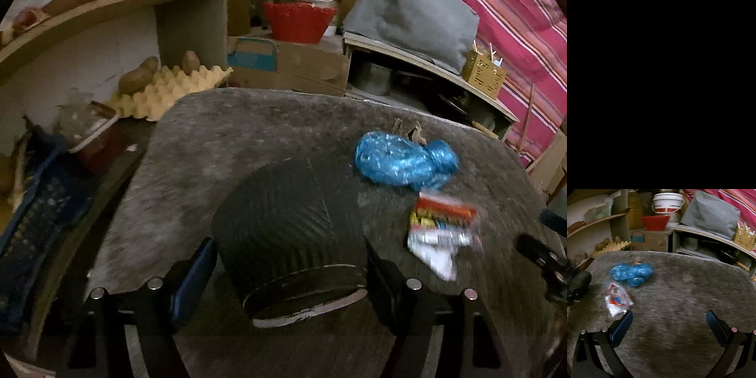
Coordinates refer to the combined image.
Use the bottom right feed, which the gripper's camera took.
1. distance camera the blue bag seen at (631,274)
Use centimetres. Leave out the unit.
21.1
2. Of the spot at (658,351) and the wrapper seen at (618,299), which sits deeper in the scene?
wrapper seen at (618,299)
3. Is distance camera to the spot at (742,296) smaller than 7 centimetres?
No.
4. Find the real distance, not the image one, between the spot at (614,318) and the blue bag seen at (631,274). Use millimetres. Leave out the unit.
111
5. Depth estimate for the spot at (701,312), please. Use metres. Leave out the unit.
0.165
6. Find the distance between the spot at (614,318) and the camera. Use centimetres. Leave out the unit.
16.1
